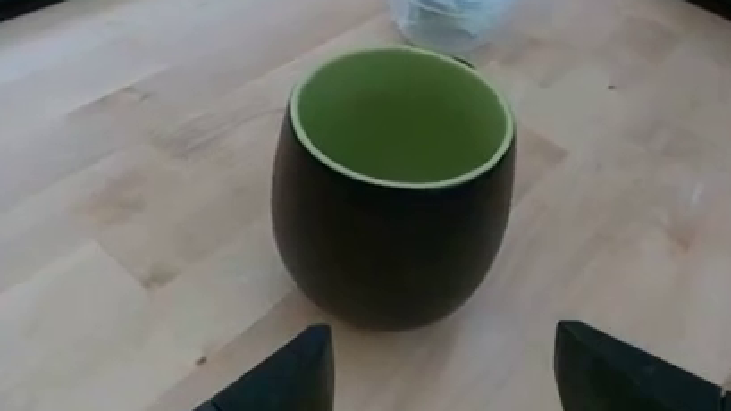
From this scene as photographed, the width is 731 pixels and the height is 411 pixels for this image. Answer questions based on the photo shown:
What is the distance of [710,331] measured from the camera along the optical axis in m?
0.291

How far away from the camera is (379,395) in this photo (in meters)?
0.253

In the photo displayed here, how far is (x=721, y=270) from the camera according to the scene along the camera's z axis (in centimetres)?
32.0

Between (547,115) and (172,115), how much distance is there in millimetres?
249

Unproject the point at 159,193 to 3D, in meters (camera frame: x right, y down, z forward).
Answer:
(-0.112, -0.006, 0.321)

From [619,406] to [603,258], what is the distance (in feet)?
0.851

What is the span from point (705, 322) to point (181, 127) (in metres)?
0.317

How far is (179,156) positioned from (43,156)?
0.073 m

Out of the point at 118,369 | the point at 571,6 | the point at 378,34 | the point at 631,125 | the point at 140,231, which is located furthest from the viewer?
the point at 571,6

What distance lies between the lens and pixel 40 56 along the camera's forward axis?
392mm

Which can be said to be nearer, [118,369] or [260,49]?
[118,369]

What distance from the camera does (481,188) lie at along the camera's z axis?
0.206 m

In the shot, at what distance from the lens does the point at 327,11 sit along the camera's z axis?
1.523 feet

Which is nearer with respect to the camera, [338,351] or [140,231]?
[338,351]

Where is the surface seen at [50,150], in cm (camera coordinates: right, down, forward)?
(-17.8, -3.0, 33.5)

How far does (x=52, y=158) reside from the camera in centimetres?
33.1

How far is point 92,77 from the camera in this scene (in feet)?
1.253
